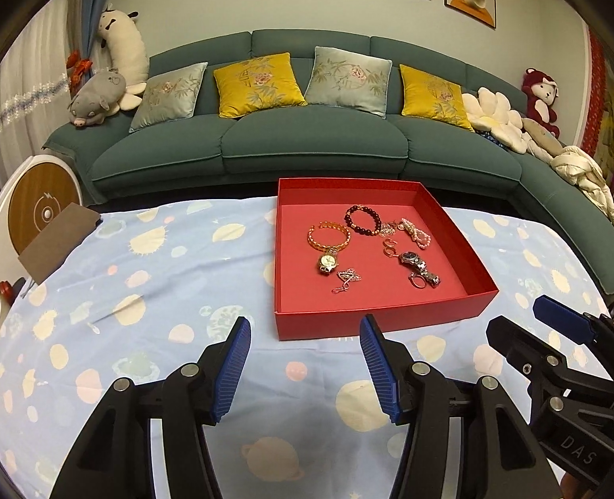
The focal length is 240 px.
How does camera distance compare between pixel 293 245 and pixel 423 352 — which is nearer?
pixel 423 352

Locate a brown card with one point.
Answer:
(57, 242)

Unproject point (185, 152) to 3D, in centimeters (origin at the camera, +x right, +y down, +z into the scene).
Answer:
(-45.9, -37.2, 79.9)

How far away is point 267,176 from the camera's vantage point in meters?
0.894

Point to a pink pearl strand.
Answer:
(416, 237)

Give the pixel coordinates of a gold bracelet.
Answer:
(329, 237)

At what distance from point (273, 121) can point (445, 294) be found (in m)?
0.872

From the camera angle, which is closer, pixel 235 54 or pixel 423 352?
pixel 423 352

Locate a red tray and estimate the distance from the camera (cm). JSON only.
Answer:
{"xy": [344, 301], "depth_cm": 26.0}

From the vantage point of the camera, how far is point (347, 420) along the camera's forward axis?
166 mm

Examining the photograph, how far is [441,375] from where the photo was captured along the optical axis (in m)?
0.066

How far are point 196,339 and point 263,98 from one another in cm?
111.2

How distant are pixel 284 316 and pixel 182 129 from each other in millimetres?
1010

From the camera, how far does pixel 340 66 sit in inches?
38.69

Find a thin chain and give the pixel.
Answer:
(347, 278)

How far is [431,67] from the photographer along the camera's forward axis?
107.2cm

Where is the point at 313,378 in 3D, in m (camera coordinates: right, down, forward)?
(0.006, 0.113, 0.195)

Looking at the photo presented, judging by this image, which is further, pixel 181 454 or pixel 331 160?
pixel 331 160

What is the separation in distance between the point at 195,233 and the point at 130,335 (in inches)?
7.02

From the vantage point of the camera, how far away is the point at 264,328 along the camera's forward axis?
9.19 inches

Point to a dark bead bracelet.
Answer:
[363,221]

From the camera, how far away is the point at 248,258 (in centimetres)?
30.3

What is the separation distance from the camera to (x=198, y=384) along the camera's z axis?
66 millimetres
